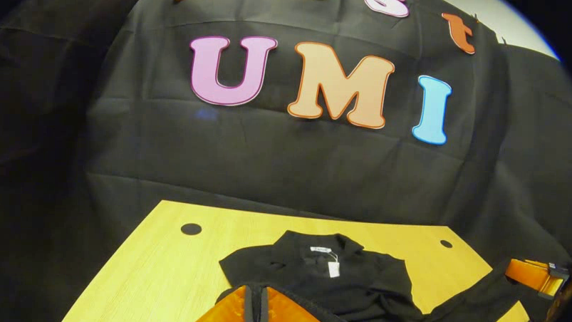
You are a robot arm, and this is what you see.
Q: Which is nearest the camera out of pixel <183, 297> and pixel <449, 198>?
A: pixel <183, 297>
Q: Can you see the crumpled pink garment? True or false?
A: false
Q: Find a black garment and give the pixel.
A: <345, 281>
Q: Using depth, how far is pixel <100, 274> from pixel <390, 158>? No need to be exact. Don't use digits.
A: eighty-nine centimetres
